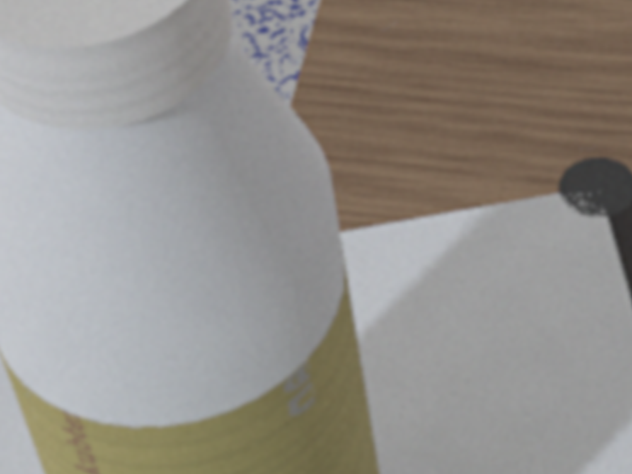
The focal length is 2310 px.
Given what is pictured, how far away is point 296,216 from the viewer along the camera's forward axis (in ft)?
0.924

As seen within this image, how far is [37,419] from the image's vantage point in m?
0.301

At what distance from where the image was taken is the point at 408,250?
0.415 meters

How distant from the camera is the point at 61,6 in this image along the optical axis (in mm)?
254

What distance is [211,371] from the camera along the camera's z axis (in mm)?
283

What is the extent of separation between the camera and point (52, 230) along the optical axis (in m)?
0.272
